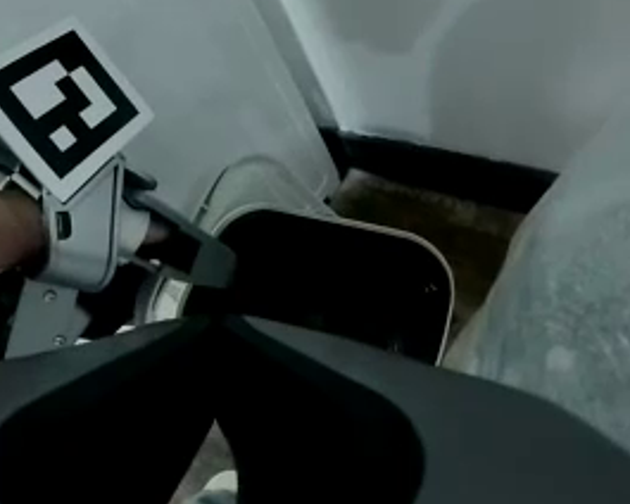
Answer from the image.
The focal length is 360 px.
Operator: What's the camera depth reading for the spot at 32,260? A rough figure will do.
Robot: 12 cm.
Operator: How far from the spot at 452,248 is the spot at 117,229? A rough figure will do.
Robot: 45 cm.
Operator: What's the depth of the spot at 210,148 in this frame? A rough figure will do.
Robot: 33 cm.
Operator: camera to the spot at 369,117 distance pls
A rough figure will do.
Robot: 44 cm.
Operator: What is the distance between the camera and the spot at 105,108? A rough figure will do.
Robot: 12 cm.
